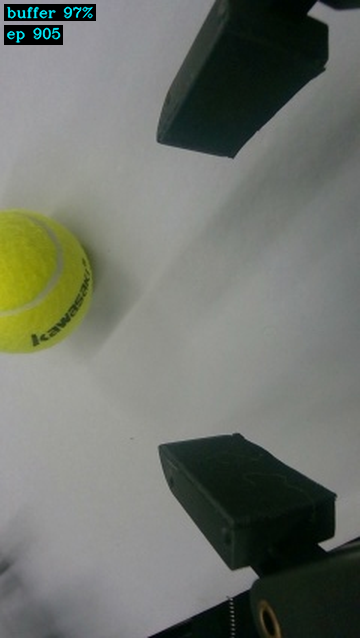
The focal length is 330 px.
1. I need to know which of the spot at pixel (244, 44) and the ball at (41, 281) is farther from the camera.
The ball at (41, 281)
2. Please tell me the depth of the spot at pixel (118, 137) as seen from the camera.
Approx. 14.9 centimeters
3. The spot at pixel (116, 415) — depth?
Approx. 19.6 centimeters
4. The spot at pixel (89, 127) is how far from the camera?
Approx. 15.4 centimeters
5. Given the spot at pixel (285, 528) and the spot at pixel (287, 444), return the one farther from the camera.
The spot at pixel (287, 444)
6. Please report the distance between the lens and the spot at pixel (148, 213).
Approx. 15.3 centimeters
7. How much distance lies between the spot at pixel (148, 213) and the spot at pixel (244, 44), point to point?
Approx. 9.4 centimeters
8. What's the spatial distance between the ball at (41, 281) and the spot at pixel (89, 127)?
Approx. 8.0 centimeters
